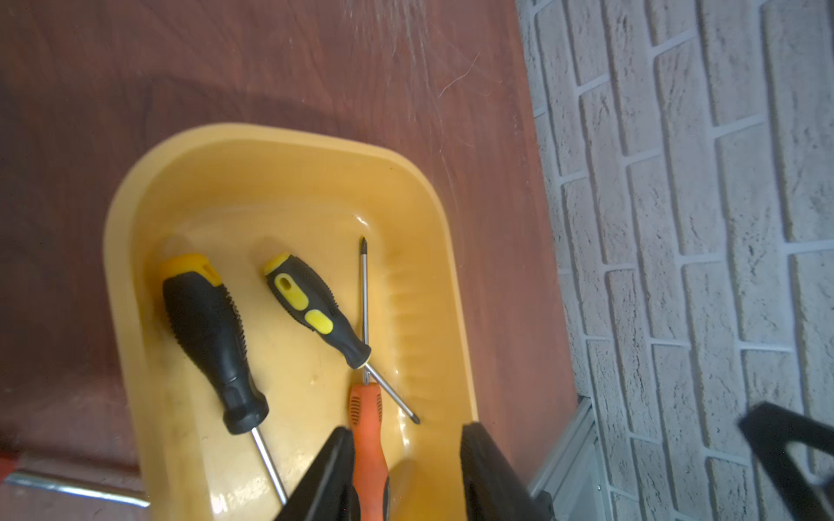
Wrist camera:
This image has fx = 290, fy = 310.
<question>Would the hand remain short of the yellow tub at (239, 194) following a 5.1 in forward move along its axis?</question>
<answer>No.</answer>
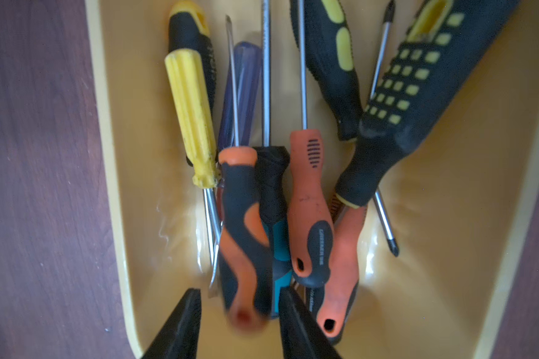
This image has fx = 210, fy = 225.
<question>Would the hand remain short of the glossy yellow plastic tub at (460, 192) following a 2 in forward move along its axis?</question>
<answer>No.</answer>
